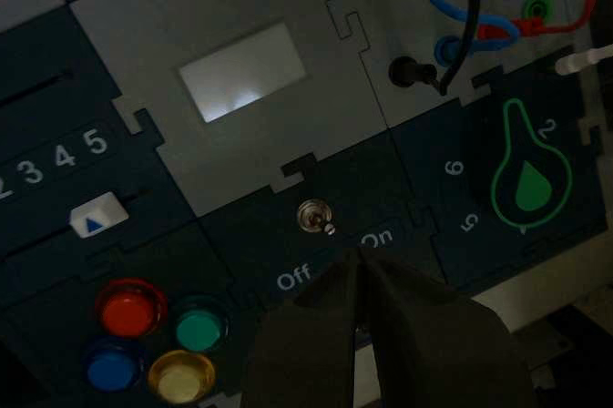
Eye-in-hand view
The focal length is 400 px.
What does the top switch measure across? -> Probably around 1.7 cm.
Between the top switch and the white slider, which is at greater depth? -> I'd go with the top switch.
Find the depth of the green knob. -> It's roughly 17.8 cm from the lens.
